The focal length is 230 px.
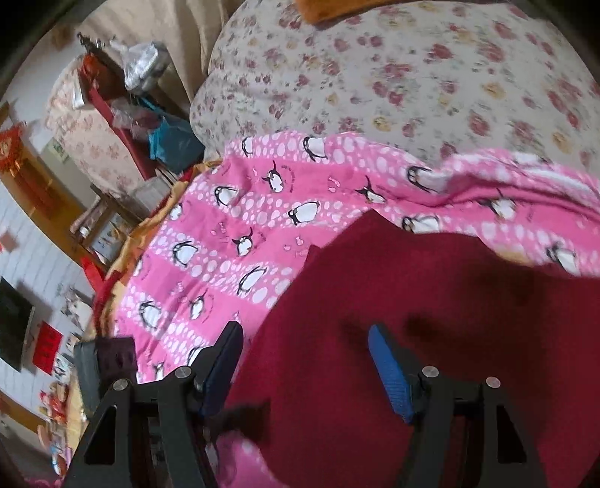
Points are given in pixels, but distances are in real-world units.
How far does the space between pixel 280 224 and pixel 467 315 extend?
0.32m

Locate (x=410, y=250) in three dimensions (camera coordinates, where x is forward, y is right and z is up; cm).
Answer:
(18.9, 9.6, 1.3)

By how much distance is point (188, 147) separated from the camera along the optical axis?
774 millimetres

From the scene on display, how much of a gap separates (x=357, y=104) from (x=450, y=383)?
358 millimetres

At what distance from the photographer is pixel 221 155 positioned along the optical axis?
63.0 centimetres

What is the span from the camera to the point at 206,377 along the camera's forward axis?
73 millimetres

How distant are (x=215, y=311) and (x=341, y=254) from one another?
0.22m

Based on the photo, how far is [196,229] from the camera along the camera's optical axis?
1.361ft

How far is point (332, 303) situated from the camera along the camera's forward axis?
0.612ft

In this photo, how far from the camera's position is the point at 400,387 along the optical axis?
7.3 centimetres

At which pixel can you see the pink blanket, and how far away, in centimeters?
(233, 233), 41.8 centimeters

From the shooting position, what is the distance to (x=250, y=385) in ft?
0.54

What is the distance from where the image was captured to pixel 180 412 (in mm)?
54

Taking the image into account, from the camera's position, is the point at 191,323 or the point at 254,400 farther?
the point at 191,323

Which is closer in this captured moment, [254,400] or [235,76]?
[254,400]

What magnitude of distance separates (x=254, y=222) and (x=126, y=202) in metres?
1.28

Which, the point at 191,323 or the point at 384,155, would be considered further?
the point at 191,323

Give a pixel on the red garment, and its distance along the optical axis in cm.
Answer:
(431, 338), 14.4 cm

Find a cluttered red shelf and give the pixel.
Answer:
(124,112)

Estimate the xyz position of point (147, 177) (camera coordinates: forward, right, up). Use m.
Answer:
(0.727, -0.620, 0.354)
